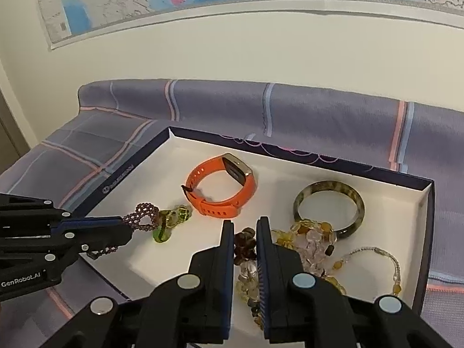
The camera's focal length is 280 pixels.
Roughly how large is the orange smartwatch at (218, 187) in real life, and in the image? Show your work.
Actual size ≈ 6.2 cm
Edges: (199, 212), (240, 160)
Apparent size = sqrt((240 - 199)^2 + (212 - 160)^2) = 66 px
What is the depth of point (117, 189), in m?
0.280
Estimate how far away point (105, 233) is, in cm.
17.8
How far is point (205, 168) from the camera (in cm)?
28.6
